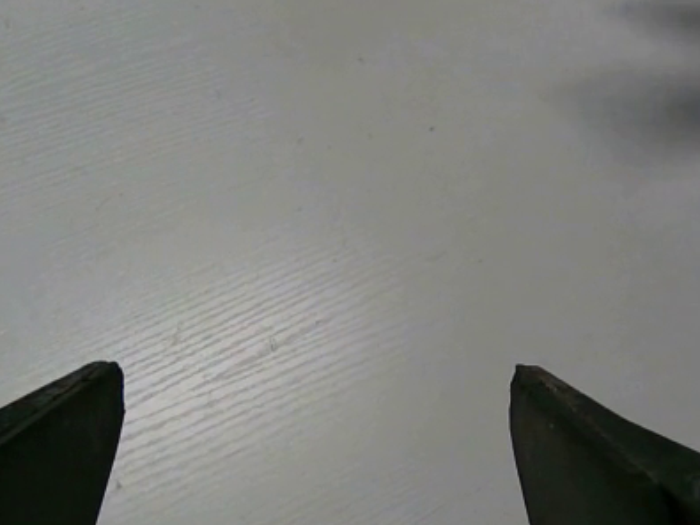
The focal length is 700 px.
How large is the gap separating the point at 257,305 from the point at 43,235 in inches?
4.52

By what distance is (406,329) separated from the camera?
1.196 feet

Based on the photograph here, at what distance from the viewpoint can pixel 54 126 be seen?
376 millimetres

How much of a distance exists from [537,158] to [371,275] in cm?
13.2

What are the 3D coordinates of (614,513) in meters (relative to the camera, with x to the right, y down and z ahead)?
(0.035, 0.033, 0.090)

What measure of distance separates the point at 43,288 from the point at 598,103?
1.133 ft

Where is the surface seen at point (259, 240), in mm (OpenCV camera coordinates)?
(-48, -11, 371)

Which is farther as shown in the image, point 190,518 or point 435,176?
point 435,176

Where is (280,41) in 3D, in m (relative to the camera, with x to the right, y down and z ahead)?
(-0.042, -0.132, 0.424)

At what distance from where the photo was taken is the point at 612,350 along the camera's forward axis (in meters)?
0.38

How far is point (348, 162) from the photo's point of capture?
0.40m

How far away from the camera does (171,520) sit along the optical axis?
0.31 m

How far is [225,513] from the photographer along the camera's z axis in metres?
0.31

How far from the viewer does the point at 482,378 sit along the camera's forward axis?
361mm

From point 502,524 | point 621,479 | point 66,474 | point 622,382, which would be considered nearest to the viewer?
point 621,479

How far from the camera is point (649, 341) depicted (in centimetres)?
38.6

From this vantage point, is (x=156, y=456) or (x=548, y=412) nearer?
(x=548, y=412)

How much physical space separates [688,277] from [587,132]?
0.11m

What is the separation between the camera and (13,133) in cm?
37.1

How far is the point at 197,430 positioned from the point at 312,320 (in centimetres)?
8.0

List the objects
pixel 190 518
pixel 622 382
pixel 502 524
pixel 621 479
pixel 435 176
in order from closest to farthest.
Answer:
pixel 621 479, pixel 190 518, pixel 502 524, pixel 622 382, pixel 435 176

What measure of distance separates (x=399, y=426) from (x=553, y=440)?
0.23 meters

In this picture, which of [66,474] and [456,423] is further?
[456,423]
